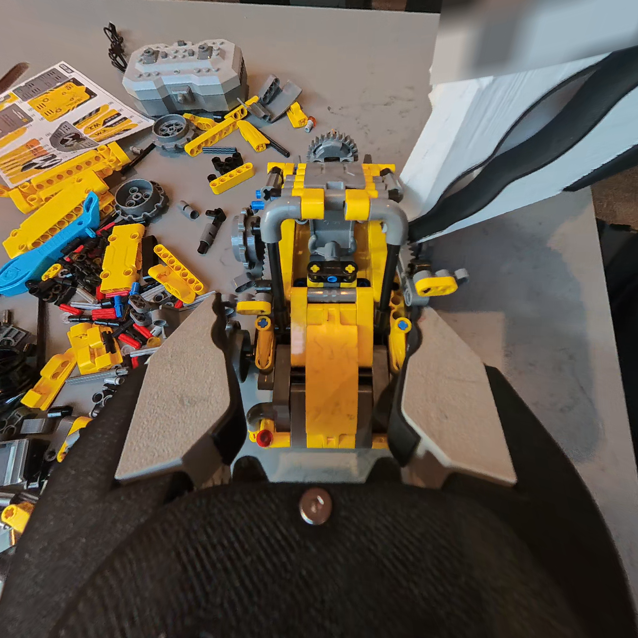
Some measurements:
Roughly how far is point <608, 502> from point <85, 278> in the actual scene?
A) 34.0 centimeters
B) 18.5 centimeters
A
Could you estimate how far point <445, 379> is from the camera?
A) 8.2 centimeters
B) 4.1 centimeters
A
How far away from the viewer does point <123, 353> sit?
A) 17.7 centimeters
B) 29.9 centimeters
A
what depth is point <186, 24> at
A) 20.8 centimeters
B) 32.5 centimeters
B
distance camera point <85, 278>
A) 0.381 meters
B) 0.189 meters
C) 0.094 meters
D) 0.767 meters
B
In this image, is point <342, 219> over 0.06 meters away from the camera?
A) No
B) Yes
B
